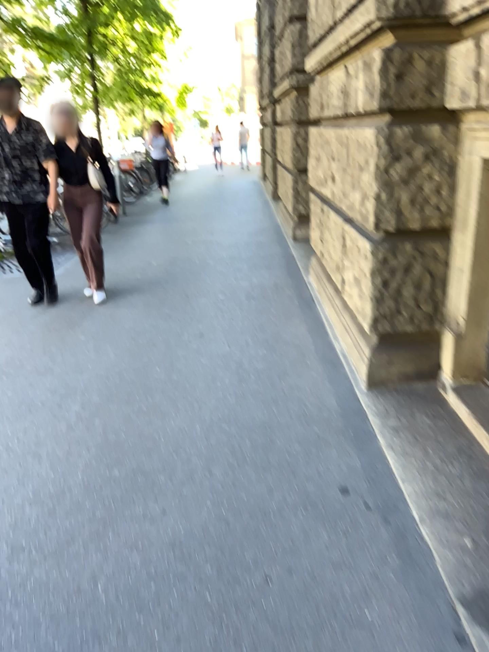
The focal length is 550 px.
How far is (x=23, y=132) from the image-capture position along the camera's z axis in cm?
433

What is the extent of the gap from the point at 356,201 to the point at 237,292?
201cm

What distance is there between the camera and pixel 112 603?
5.36ft

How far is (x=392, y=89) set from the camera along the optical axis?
2.31 meters

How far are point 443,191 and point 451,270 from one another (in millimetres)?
352

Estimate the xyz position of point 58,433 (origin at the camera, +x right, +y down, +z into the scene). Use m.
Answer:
(-0.89, 0.52, 2.61)

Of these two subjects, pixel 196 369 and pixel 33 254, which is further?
pixel 33 254

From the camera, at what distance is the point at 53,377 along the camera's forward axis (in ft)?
10.6

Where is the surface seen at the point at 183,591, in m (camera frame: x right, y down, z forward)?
(-0.19, 0.81, 1.66)

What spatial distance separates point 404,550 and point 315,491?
16.0 inches

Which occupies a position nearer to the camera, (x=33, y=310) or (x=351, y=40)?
(x=351, y=40)

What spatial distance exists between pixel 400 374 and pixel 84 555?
1.69m

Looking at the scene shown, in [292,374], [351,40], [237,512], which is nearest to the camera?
[237,512]

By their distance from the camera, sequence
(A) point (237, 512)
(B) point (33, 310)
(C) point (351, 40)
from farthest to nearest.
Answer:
(B) point (33, 310) → (C) point (351, 40) → (A) point (237, 512)

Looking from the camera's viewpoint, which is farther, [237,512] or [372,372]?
[372,372]

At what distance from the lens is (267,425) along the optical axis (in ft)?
8.40

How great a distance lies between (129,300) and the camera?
4.61 metres

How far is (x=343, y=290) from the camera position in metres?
3.30

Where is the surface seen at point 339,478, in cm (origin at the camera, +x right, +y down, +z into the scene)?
(36, 60, 212)

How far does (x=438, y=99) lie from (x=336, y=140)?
93cm

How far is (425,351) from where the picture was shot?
276cm

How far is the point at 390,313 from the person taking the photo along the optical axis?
8.64 feet

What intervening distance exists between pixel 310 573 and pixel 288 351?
1.80m
